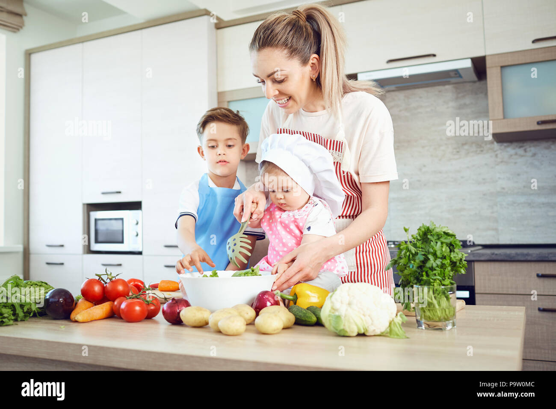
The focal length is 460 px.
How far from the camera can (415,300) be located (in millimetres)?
818

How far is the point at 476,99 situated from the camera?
2801mm

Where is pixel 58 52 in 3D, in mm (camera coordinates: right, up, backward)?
(-1715, 1187, -3613)

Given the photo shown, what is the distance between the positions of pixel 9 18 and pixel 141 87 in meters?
1.23

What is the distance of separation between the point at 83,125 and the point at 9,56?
2.71 ft

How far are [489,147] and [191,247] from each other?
2.16 metres

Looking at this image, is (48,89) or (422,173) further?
(48,89)

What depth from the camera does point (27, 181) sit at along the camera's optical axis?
370 cm

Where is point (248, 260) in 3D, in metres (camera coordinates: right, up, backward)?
(-0.09, -0.17, -1.40)

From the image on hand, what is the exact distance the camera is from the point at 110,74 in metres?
3.38

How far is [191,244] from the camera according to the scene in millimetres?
1318

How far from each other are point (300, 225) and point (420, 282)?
416mm

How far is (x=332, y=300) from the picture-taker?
79 cm

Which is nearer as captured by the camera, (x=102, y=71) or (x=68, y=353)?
(x=68, y=353)

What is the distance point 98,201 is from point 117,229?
31cm

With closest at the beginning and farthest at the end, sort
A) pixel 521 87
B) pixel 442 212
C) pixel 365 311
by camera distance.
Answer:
pixel 365 311, pixel 521 87, pixel 442 212

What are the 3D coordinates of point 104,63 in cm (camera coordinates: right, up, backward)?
(-128, 104, -341)

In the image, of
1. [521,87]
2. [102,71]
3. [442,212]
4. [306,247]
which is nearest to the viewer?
[306,247]

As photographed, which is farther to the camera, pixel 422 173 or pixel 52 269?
pixel 52 269

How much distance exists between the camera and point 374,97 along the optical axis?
1.31m

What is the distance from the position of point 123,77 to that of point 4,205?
1373mm

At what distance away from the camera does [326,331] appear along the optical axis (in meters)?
0.82

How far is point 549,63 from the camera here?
2406mm
